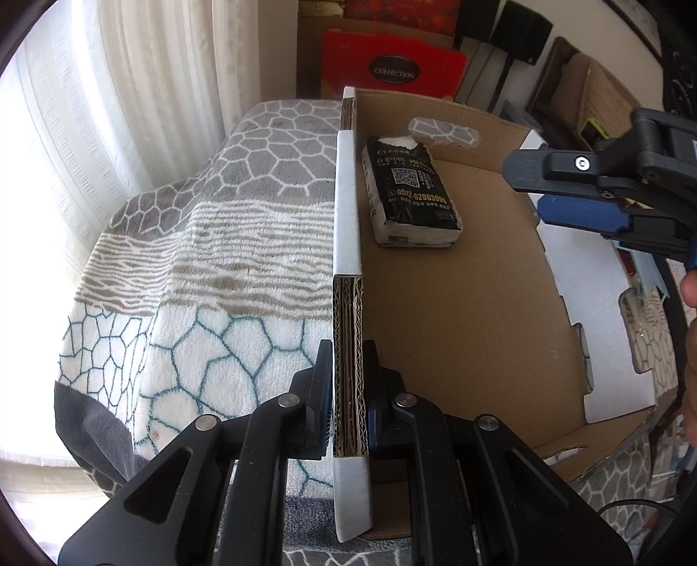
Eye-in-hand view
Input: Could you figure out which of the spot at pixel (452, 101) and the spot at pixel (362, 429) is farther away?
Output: spot at pixel (452, 101)
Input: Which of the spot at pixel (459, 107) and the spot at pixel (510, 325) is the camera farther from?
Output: spot at pixel (459, 107)
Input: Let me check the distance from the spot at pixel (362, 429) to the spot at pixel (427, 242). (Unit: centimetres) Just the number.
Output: 12.1
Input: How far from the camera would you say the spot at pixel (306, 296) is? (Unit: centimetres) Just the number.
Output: 15.1
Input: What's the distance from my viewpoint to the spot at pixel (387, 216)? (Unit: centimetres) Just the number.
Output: 14.9
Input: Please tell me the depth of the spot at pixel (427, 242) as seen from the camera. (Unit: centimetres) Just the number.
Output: 16.0
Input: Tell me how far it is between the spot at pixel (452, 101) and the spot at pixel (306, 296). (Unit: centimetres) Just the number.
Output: 65.2
